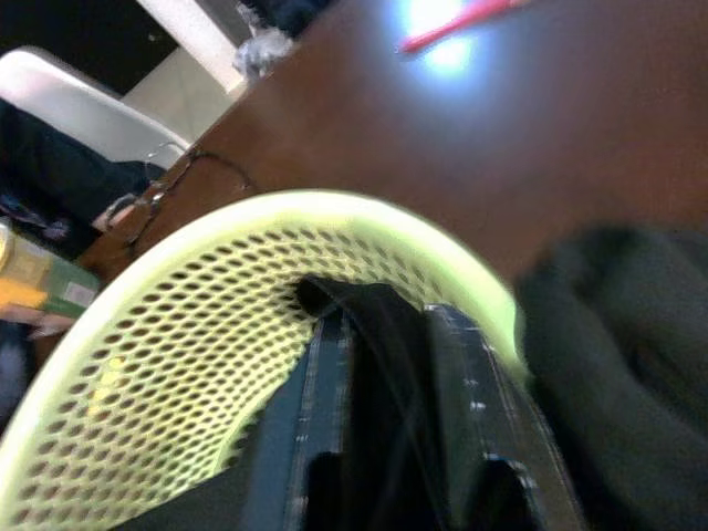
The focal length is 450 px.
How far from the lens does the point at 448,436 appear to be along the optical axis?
7.0 cm

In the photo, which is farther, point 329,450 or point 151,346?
point 151,346

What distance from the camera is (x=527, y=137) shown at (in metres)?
0.298

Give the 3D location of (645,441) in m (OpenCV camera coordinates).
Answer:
(0.053, 0.033, 0.083)

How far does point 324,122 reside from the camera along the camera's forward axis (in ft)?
1.408

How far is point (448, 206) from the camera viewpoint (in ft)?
1.019

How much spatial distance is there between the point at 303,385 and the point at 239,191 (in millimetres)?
420

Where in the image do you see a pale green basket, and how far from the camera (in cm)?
[220, 288], 27.5 cm

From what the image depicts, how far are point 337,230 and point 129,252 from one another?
41.7 centimetres

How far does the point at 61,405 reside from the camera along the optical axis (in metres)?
0.226

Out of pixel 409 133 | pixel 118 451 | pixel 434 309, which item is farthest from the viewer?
pixel 409 133

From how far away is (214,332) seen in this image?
289 mm

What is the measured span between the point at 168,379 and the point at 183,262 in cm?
8.2

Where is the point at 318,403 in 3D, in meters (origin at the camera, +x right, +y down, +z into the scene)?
(-0.006, 0.022, 0.072)

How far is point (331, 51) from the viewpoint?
18.58 inches

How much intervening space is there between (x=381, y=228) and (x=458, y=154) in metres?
0.150

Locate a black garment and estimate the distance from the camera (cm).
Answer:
[383, 376], 8.3 cm

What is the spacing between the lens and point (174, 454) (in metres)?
0.293

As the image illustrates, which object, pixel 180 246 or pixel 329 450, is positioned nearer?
pixel 329 450
